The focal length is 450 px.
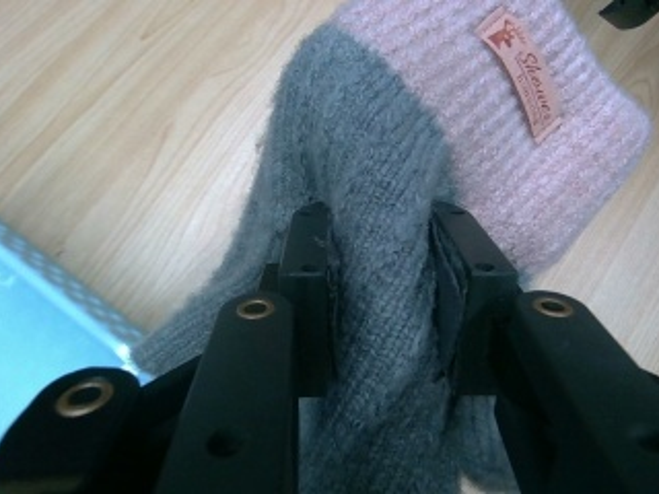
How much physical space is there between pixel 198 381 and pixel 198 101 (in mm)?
272

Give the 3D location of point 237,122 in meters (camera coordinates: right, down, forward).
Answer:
(-0.059, -0.080, 0.291)

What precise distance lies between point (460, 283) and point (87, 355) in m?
0.242

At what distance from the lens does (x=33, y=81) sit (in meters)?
0.312

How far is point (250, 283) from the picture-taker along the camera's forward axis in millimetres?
133

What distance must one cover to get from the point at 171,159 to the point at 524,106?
0.749 feet

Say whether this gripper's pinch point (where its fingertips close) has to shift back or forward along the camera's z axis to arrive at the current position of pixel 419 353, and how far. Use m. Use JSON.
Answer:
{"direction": "back", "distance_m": 0.019}

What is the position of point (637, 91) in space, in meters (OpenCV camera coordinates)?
(0.196, -0.099, 0.274)

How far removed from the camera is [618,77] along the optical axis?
0.911ft

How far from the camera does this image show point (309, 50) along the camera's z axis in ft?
0.393

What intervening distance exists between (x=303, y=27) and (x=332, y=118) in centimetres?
23.2

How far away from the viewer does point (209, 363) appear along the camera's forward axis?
0.063 meters

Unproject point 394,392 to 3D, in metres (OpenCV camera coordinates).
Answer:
(0.013, 0.030, 0.091)

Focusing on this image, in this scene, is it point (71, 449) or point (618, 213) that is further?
point (618, 213)

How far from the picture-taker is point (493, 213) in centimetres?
12.1

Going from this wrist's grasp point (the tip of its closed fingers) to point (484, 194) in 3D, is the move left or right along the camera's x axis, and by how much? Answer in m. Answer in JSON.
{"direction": "right", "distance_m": 0.028}

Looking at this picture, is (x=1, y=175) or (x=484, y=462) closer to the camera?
(x=484, y=462)

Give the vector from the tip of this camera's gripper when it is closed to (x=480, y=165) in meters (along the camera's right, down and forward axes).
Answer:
(0.026, -0.024, 0.007)

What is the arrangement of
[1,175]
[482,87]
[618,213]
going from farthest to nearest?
[1,175]
[618,213]
[482,87]

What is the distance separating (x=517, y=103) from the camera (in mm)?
120

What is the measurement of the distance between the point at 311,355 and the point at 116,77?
29.8 centimetres

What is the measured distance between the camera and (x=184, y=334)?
0.135 meters

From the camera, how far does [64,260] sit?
0.273 m

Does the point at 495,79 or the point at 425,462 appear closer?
the point at 425,462

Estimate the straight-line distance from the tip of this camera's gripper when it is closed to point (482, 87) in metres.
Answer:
0.051

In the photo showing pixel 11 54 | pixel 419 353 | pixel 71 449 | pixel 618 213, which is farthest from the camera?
pixel 11 54
